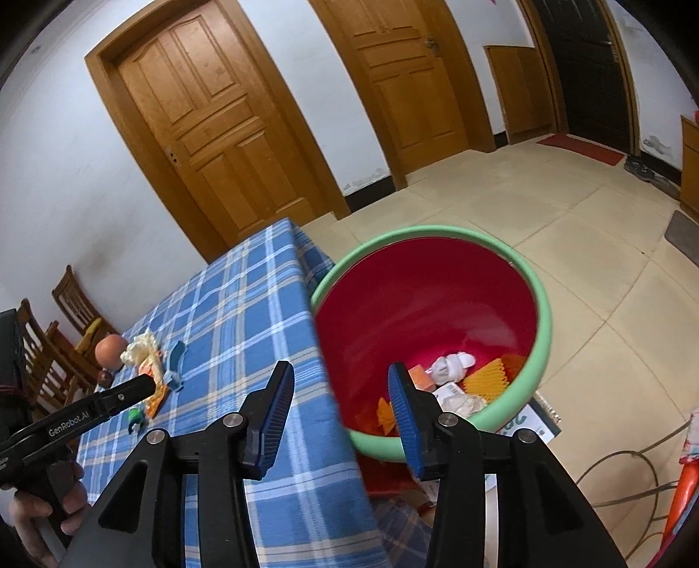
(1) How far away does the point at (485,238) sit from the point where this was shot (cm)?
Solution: 24.4
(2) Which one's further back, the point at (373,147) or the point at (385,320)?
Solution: point at (373,147)
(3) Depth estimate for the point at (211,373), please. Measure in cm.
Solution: 25.2
